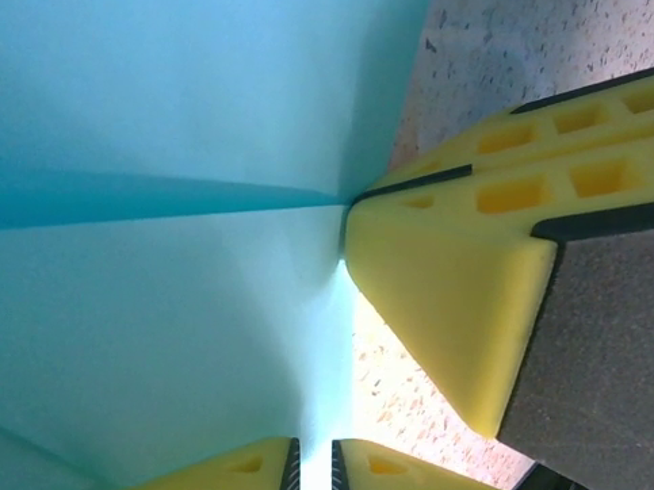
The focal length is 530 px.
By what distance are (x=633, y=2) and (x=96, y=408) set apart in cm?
18.5

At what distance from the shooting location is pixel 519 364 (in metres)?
0.07

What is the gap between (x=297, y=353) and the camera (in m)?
0.10

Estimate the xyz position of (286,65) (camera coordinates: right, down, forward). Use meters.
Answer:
(-0.006, -0.025, 0.075)

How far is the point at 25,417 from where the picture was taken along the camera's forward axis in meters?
0.06

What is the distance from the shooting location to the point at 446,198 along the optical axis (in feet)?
0.27

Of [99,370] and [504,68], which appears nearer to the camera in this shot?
[99,370]

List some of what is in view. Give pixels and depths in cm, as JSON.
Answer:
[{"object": "sheet", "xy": [119, 121], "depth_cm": 6.0}]

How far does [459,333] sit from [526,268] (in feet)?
0.05

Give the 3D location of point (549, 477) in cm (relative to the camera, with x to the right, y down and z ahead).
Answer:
(13.9, 14.6, 32.7)

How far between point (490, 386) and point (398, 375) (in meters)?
0.06

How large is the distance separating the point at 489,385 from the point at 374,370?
52 millimetres

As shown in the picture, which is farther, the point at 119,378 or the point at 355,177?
the point at 355,177

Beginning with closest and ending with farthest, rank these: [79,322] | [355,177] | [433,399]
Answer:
[79,322] → [355,177] → [433,399]

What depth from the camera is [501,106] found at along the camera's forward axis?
0.13m

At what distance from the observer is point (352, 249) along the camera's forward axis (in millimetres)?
95

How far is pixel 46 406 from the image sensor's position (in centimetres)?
6.4

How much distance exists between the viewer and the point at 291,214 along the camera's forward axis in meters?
0.09
